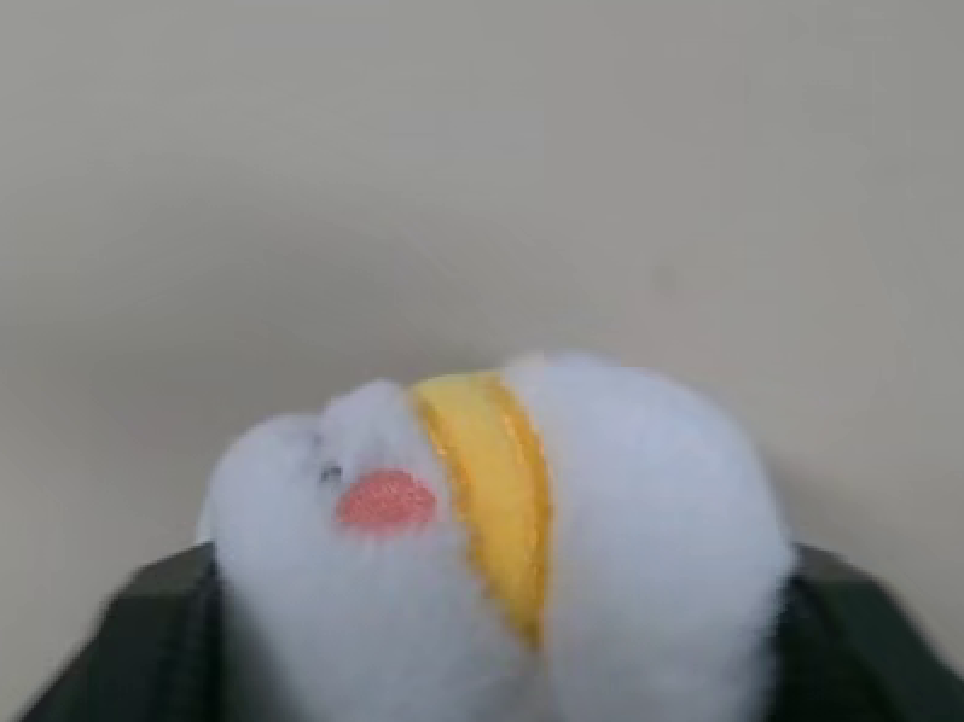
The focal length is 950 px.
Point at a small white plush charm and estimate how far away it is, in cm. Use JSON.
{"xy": [503, 580], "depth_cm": 7.9}
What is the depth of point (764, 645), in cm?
8.0
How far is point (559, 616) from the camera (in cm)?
7.9
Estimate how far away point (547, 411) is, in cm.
8.5
